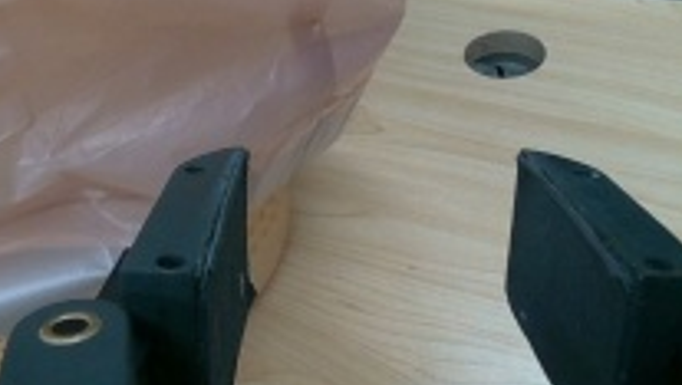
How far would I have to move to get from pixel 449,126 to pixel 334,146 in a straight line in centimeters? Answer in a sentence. The vector from pixel 449,126 to pixel 334,146 has a length of 6.7 centimeters.
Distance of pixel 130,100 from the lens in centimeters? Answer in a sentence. The image puts pixel 130,100 at a depth of 15.6 centimeters.
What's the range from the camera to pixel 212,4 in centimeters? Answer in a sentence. The camera is separated from pixel 212,4 by 15.1 centimeters.
